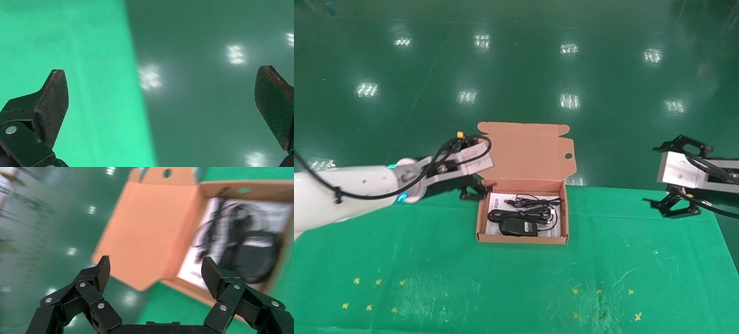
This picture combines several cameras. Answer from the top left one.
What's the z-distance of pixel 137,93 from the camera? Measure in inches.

19.7

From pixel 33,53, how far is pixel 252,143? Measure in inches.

20.5

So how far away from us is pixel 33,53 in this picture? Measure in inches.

15.7

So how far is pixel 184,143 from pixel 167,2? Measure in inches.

10.3

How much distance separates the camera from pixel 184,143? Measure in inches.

22.2

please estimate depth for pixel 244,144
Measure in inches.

26.4

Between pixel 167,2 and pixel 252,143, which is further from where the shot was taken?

pixel 252,143

